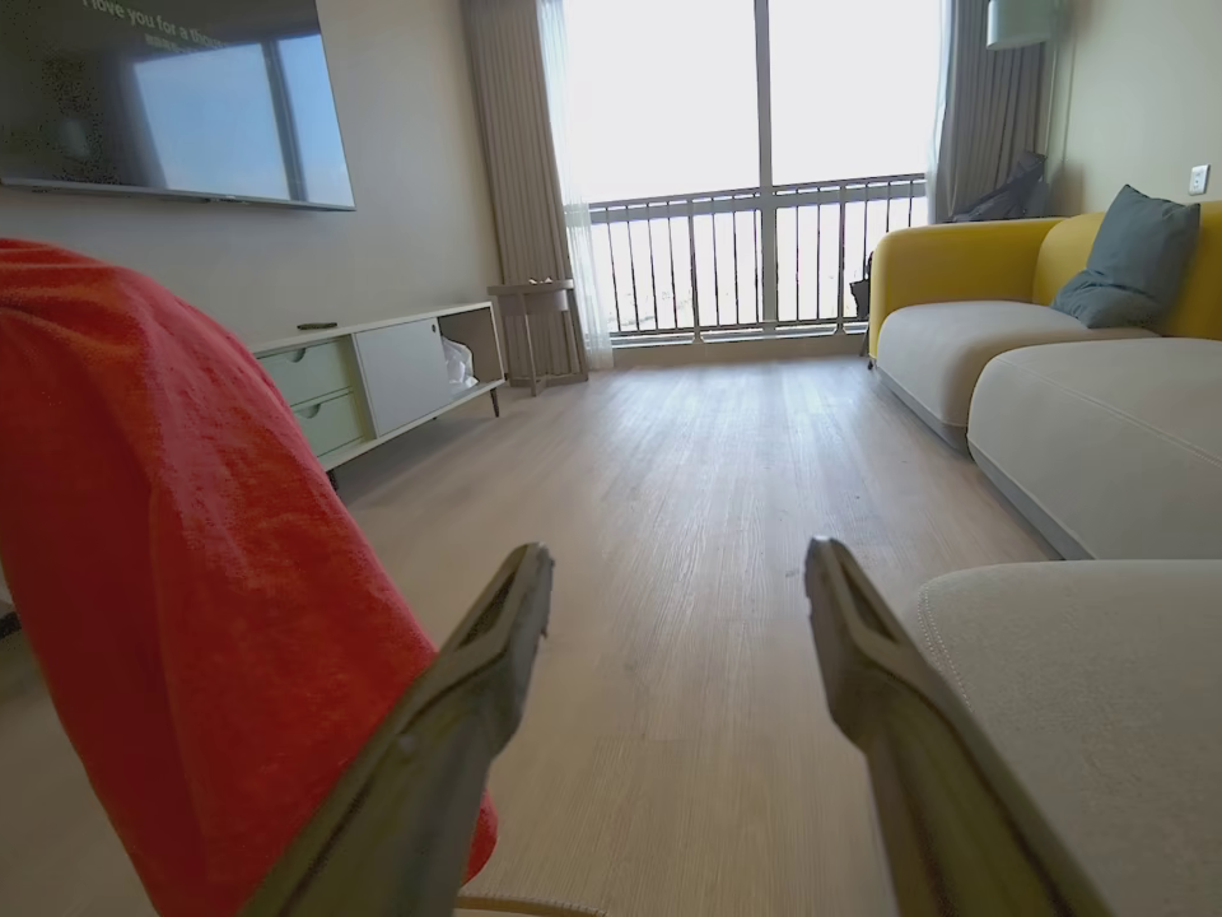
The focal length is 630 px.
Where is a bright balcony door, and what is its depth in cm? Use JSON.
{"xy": [750, 167], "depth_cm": 375.1}
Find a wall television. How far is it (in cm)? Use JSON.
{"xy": [152, 101], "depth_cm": 155.6}
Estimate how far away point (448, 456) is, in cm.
229.4
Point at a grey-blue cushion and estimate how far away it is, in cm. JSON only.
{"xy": [1125, 256], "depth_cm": 167.3}
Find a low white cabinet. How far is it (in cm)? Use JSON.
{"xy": [392, 376], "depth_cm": 201.0}
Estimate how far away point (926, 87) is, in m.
3.51
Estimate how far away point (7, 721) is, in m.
1.03
